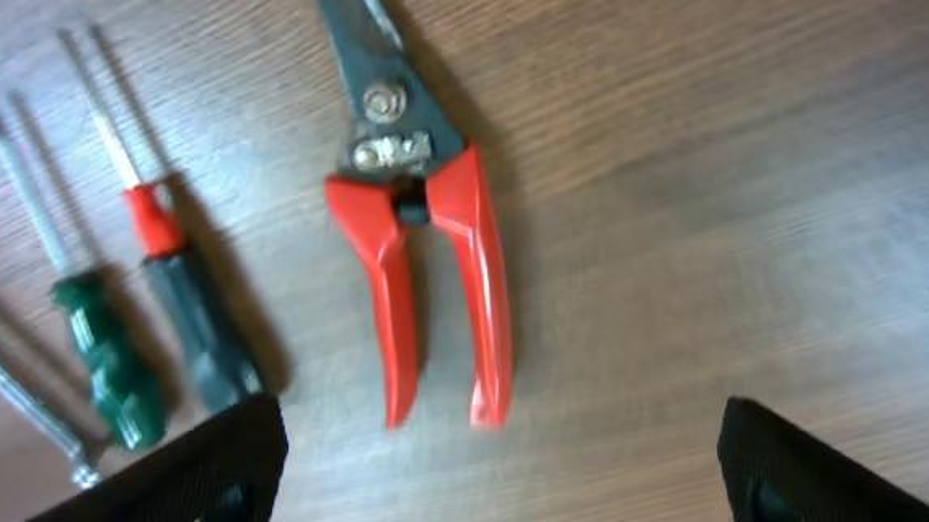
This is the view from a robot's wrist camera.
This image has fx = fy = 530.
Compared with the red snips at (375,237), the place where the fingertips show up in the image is lower.
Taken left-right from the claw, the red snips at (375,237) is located 0.040 m left.
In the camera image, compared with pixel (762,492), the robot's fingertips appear higher.
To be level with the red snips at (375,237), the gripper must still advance 0.076 m.
